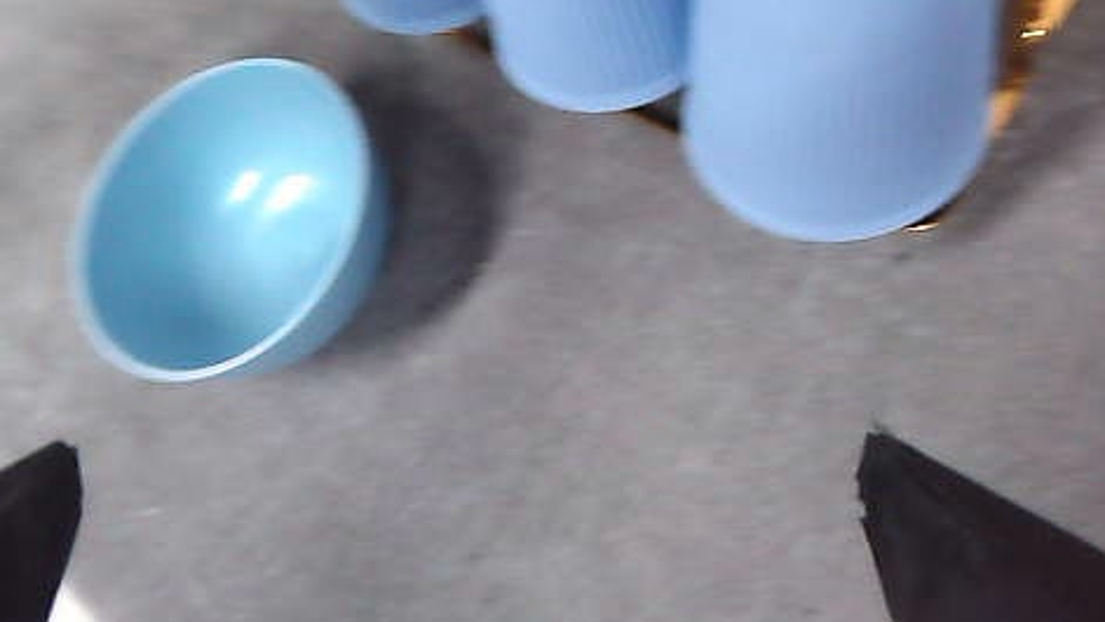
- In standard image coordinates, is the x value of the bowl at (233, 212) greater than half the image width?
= no
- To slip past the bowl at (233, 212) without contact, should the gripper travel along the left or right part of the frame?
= right
